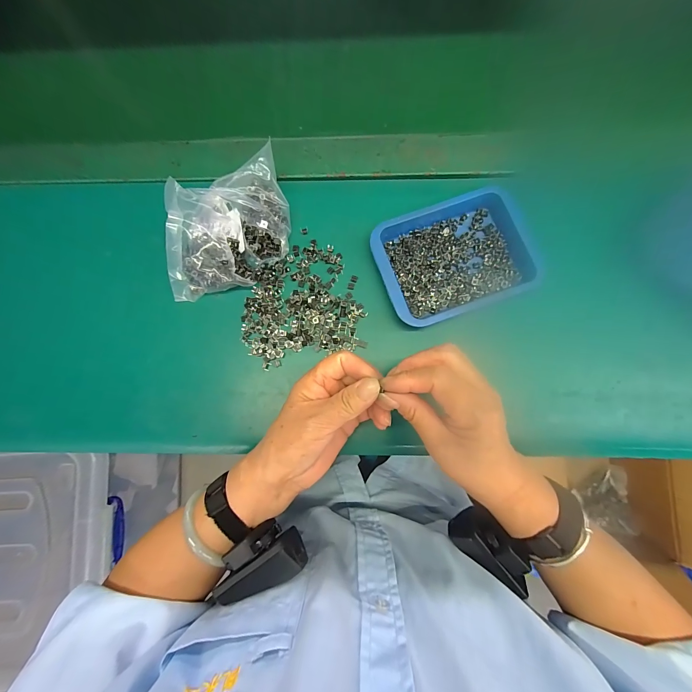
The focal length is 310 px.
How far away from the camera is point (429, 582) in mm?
240

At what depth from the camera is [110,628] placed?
0.733ft

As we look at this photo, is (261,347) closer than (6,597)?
Yes

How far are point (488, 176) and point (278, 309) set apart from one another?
0.275 m

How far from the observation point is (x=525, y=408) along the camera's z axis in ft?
1.061

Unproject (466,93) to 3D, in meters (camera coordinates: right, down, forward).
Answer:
(0.149, -0.313, 0.388)

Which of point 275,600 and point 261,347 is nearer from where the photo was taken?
point 275,600

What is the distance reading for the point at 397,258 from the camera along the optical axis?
33.7 centimetres

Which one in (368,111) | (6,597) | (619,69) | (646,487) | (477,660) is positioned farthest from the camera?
(646,487)

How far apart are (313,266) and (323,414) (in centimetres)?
17.7

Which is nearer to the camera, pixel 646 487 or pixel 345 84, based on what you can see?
pixel 345 84

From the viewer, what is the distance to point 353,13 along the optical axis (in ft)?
1.434

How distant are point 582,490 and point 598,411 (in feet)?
2.856

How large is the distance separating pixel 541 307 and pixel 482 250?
0.091 m

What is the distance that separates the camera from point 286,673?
17.6 centimetres

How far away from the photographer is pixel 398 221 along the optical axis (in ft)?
1.077

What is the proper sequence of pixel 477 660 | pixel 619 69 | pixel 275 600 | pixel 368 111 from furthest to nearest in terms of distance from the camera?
pixel 619 69 → pixel 368 111 → pixel 275 600 → pixel 477 660

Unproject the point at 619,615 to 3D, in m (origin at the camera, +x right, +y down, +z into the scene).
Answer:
(0.198, 0.195, 0.228)

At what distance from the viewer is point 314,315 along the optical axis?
0.331m

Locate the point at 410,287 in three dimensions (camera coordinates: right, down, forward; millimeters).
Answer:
(68, -62, 331)

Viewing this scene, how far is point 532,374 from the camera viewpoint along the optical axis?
0.329m

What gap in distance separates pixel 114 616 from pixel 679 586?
1166 mm

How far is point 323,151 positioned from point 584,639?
49.6 centimetres
